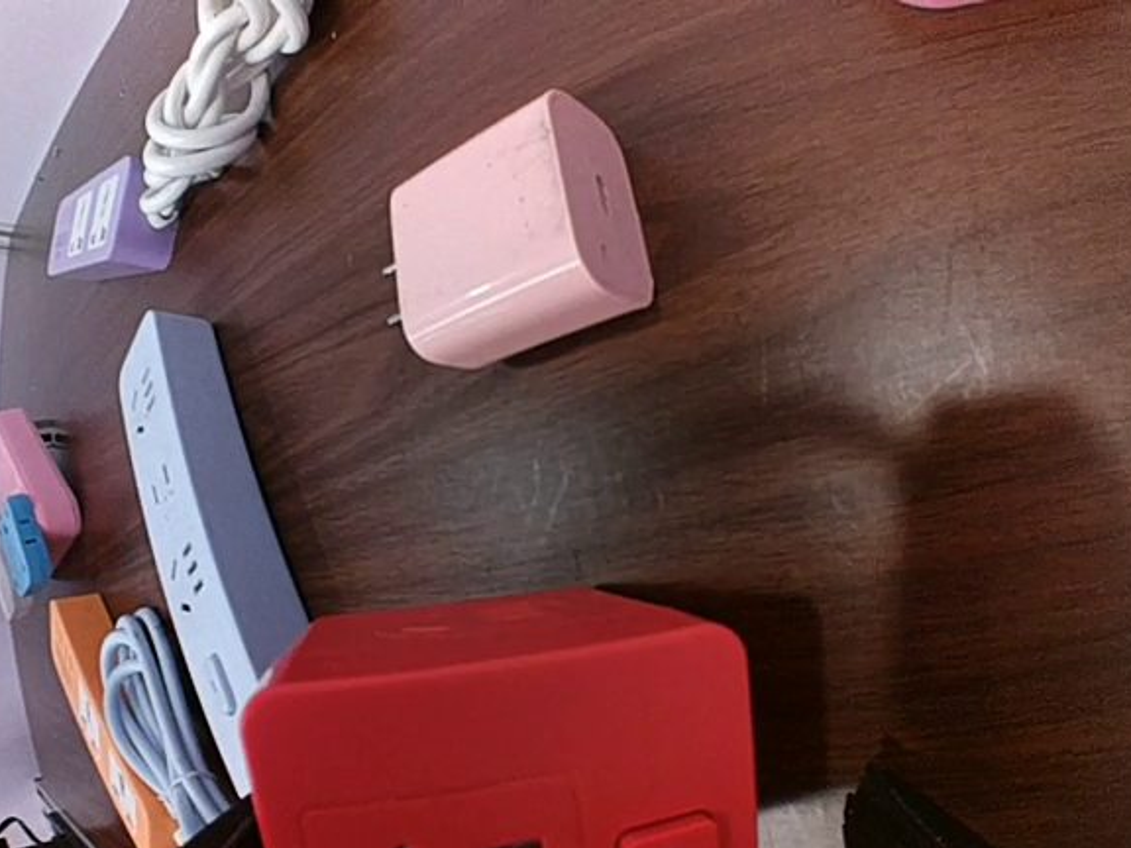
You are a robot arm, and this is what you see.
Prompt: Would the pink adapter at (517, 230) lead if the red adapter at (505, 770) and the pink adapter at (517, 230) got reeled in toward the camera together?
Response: no

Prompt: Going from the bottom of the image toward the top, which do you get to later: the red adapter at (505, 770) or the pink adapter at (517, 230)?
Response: the pink adapter

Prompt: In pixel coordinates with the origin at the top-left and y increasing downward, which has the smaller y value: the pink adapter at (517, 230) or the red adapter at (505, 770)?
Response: the pink adapter

